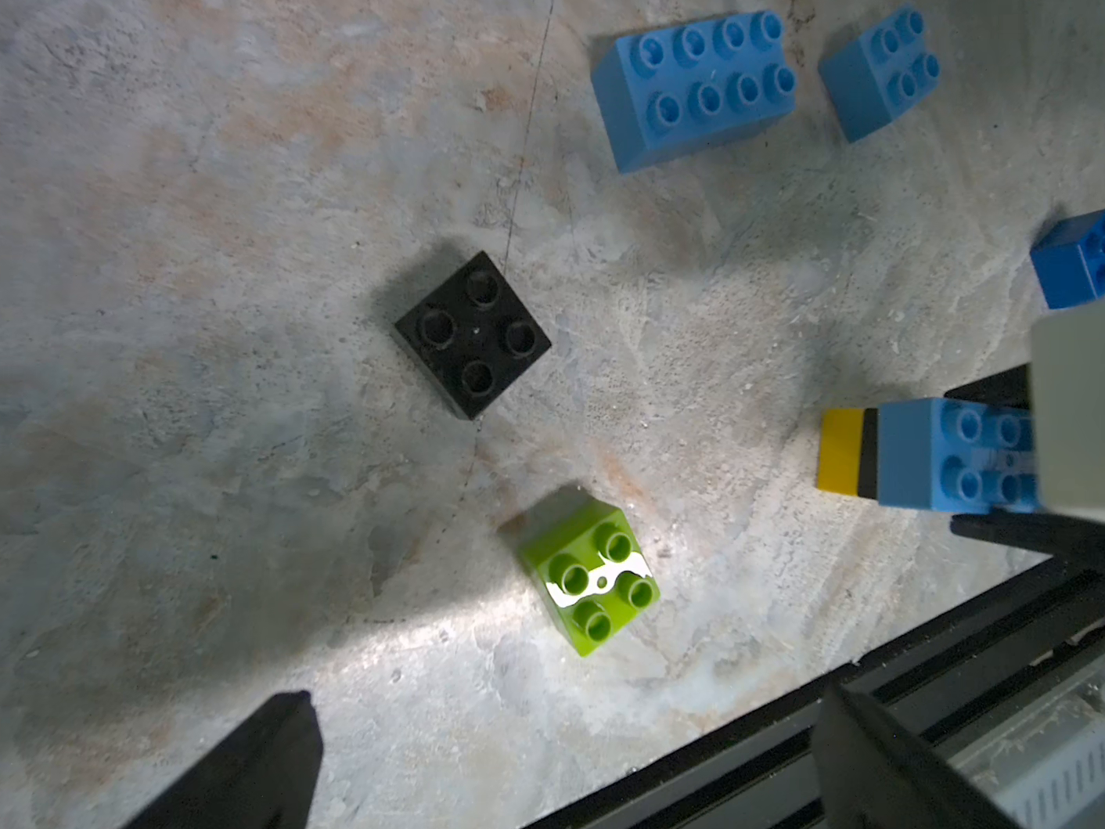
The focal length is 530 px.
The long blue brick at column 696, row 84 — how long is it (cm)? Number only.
6.6
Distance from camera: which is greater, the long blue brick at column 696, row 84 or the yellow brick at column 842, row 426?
yellow brick
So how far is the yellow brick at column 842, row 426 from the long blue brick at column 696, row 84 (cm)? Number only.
12.6
